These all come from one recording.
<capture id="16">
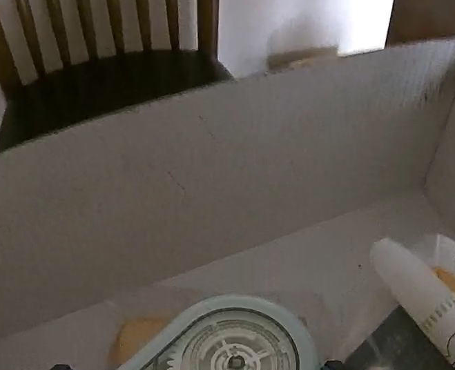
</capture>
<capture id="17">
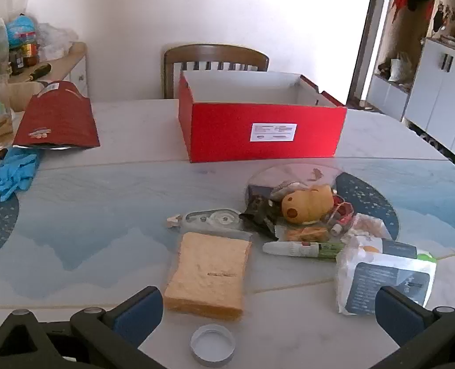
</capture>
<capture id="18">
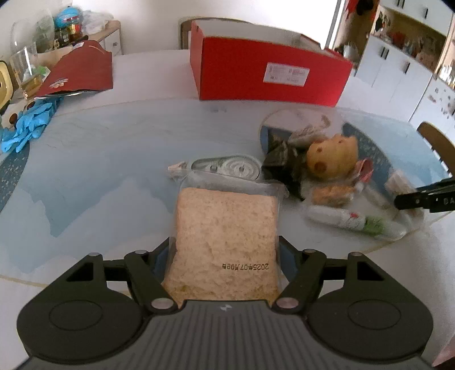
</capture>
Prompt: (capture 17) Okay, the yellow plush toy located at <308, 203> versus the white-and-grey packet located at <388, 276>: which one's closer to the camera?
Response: white-and-grey packet

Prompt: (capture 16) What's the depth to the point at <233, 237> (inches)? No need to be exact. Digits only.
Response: 10

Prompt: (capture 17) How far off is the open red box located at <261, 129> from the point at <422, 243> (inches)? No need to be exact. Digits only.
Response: 13

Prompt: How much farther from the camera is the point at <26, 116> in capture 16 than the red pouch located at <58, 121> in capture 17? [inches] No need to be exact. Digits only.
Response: 11

